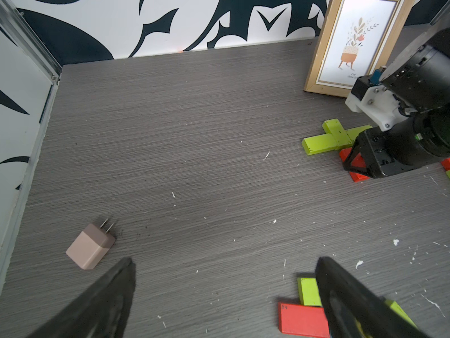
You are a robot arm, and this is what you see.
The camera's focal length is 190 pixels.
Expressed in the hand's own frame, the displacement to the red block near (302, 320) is 103 millimetres to the right, 189 millimetres down and 67 millimetres forward.
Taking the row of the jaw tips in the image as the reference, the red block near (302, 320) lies below it.
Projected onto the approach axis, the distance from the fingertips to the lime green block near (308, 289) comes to 93 millimetres.
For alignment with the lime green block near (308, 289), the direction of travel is right.
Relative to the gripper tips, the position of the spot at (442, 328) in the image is lower.
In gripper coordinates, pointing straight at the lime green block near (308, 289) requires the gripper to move down.
